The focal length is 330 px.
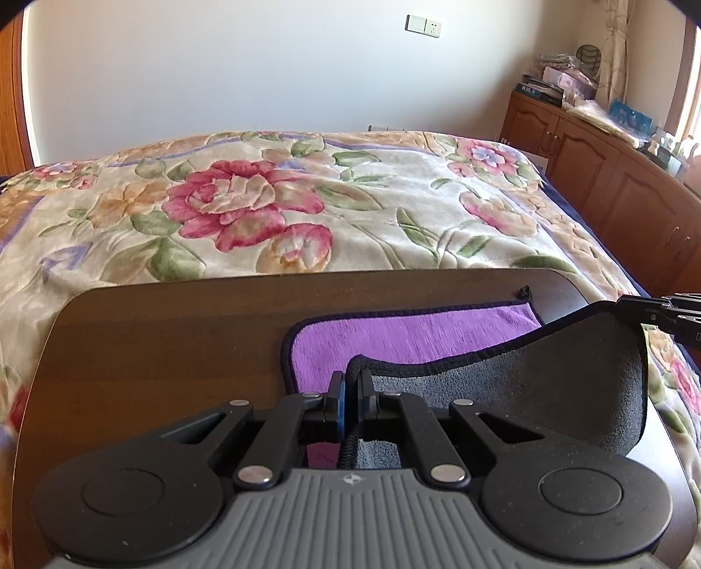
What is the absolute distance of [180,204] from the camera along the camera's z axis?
434 millimetres

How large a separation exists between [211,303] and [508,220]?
0.489m

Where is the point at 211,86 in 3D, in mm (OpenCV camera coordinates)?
(-594, -895, 1035)

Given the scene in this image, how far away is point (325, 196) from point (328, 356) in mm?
322

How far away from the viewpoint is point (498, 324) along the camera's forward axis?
0.311 m

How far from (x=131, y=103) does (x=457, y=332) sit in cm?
152.1

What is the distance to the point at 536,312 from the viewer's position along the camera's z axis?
0.336 metres

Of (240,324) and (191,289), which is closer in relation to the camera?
(240,324)

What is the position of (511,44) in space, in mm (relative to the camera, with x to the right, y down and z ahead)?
(784, -1300, 1104)

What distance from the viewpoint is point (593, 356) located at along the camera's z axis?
19.2cm

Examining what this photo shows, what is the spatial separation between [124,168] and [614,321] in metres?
0.797

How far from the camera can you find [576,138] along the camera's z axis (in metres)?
1.014

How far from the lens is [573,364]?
19.2 centimetres

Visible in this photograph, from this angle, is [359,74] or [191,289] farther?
[359,74]

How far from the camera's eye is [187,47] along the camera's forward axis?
876 mm

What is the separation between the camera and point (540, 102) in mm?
1141

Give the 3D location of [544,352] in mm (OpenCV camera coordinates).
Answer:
(136, 36, 204)

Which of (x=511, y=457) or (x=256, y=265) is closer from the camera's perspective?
(x=511, y=457)

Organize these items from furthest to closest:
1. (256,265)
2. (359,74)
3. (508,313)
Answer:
(359,74), (256,265), (508,313)

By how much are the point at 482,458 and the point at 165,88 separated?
1534mm

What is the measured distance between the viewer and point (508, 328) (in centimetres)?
31.0

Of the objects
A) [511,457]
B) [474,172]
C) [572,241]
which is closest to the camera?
[511,457]

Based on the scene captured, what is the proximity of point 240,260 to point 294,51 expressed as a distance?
1186mm
